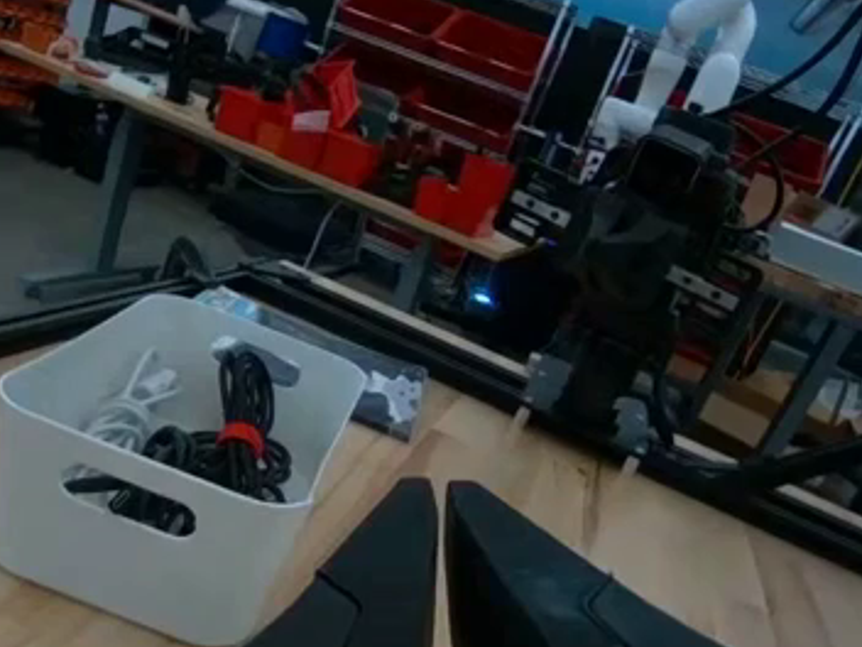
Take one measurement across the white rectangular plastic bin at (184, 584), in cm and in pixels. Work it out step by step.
Actual size ≈ 13.9 cm
Edges: (0, 395), (308, 517)
Apparent size = √((308 − 0)² + (517 − 395)²) = 331 px
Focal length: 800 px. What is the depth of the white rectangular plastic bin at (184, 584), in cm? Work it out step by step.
Distance from the camera = focal length × actual size / apparent size = 800 × 13.9 / 331 = 33.6 cm
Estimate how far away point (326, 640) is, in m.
0.063
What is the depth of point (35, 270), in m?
3.118
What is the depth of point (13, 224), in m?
3.505
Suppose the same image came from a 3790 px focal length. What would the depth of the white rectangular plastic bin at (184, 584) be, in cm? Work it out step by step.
Distance from the camera = focal length × actual size / apparent size = 3790 × 13.9 / 331 = 159.2 cm
